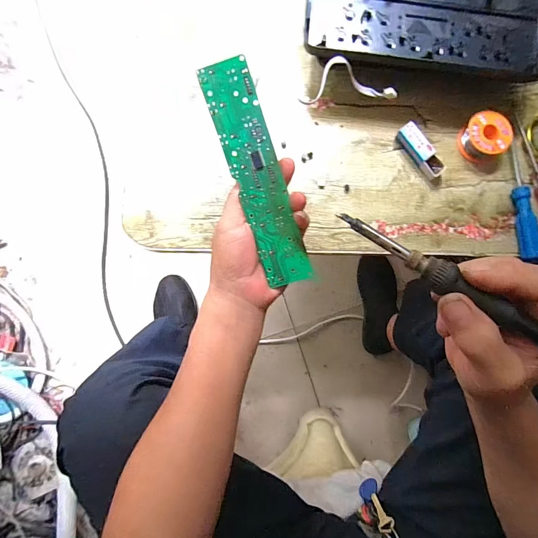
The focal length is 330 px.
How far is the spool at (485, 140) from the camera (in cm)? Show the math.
Edges: (458, 138), (513, 137)
Real size ≈ 6.9 cm
Apparent size = sqrt((513 - 458)^2 + (138 - 137)^2) = 55 px
Depth = focal length * real size / apparent size = 330 * 6.9 / 55 = 41.4 cm
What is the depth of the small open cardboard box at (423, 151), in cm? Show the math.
Edges: (401, 127), (441, 176)
Real size ≈ 7.8 cm
Apparent size = sqrt((441 - 401)^2 + (176 - 127)^2) = 63 px
Depth = focal length * real size / apparent size = 330 * 7.8 / 63 = 40.9 cm
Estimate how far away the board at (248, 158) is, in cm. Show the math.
Edges: (218, 62), (293, 283)
Real size ≈ 21.9 cm
Apparent size = sqrt((293 - 218)^2 + (283 - 62)^2) = 233 px
Depth = focal length * real size / apparent size = 330 * 21.9 / 233 = 31.0 cm
